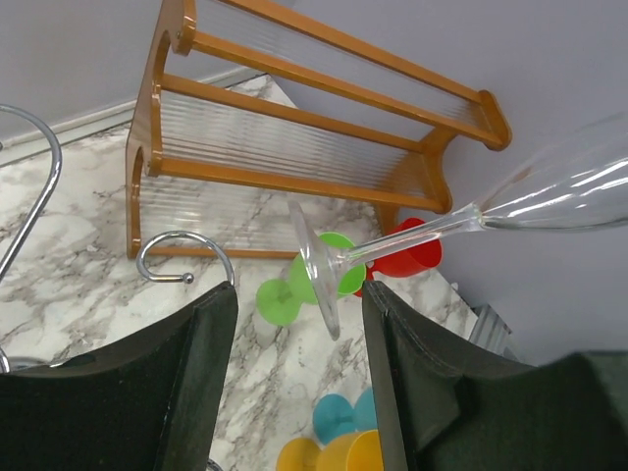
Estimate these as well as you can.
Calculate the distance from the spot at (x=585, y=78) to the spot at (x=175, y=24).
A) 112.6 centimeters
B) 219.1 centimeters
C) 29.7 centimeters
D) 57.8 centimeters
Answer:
D)
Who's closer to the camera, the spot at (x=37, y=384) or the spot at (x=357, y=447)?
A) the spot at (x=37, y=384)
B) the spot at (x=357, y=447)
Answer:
A)
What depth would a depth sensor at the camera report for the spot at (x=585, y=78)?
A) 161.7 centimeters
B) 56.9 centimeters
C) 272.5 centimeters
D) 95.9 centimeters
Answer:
B)
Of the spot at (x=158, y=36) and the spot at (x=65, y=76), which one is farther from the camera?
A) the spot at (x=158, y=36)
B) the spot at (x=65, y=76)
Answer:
B)
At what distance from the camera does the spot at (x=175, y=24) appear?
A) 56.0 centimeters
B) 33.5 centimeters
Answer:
B)
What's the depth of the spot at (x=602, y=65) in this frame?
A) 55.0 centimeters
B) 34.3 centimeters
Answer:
A)
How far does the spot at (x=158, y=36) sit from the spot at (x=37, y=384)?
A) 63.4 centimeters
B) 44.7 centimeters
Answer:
B)
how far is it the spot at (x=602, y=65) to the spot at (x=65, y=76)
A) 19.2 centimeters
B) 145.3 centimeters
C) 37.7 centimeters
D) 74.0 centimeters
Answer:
D)
